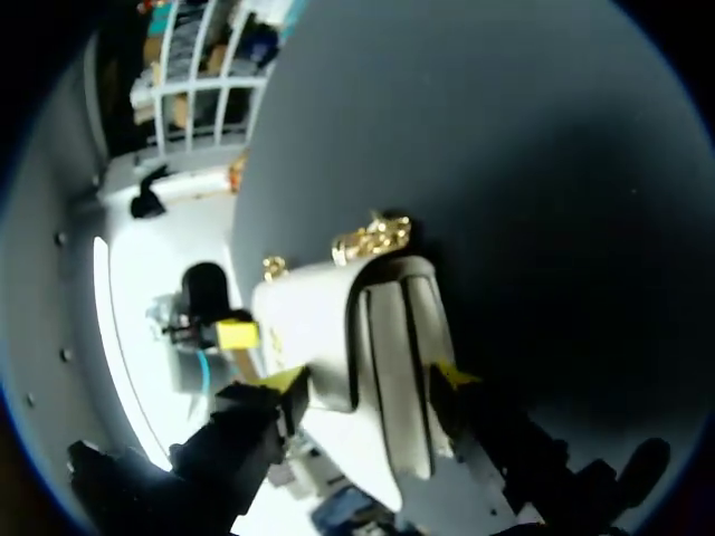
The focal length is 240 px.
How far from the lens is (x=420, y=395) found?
0.09 m

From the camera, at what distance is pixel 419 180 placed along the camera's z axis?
10.2 centimetres

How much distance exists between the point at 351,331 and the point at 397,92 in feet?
0.39

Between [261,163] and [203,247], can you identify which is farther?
[203,247]

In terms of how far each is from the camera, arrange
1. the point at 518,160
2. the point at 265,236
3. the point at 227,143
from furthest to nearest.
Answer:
1. the point at 227,143
2. the point at 265,236
3. the point at 518,160

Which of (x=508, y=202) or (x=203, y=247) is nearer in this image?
(x=508, y=202)

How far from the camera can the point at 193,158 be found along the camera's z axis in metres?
2.29

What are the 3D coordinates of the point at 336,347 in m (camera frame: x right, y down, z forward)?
(-0.013, 0.027, 0.090)

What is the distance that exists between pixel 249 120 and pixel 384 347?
3675 mm

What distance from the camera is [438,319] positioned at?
0.10m

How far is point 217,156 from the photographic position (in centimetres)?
253.1

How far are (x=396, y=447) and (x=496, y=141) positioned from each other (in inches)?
5.22

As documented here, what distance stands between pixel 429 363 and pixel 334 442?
0.273 ft

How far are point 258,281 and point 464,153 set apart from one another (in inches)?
17.76

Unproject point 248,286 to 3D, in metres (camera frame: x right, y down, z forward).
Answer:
(-0.322, 0.022, 0.582)

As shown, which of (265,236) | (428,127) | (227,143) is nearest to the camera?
(428,127)

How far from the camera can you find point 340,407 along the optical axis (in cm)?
9.3

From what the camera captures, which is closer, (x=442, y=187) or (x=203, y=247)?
(x=442, y=187)

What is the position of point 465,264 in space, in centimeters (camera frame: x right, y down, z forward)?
(4.0, -0.6, 9.4)

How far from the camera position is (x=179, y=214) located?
204.1 centimetres

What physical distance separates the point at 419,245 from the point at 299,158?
151 mm

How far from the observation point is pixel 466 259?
0.09m

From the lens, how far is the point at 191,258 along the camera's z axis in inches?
79.70
